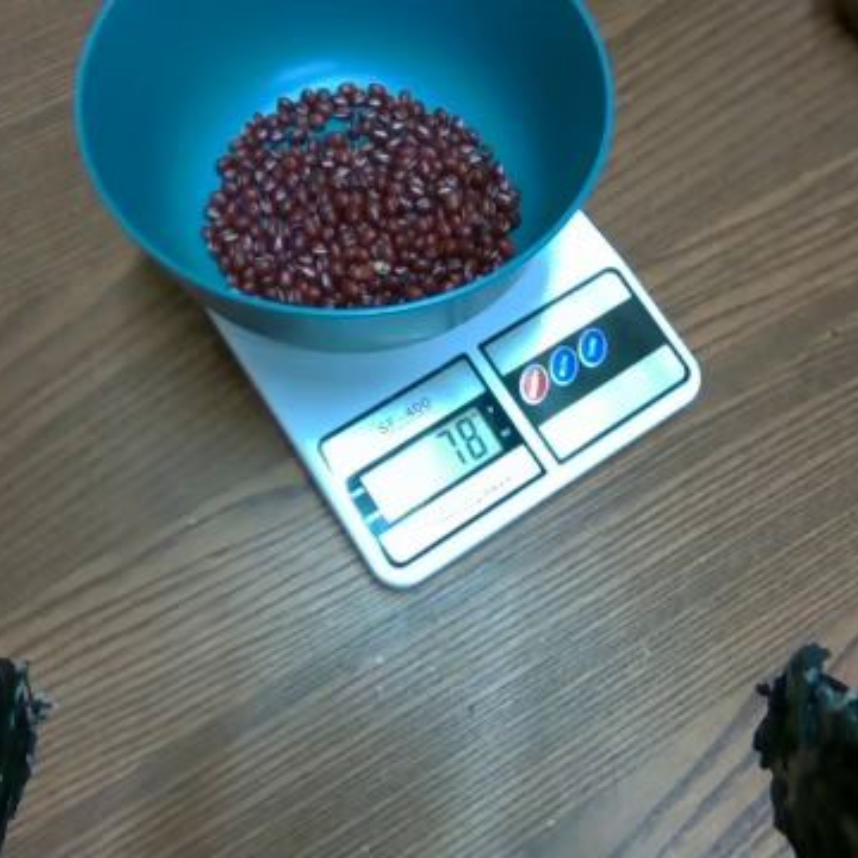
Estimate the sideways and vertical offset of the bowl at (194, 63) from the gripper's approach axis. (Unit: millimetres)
Left 79 mm, then up 69 mm.

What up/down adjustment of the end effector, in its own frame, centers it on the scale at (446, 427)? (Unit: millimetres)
Down 55 mm.

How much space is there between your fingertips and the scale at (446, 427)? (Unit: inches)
8 in.

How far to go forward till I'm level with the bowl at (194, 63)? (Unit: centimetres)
24 cm.

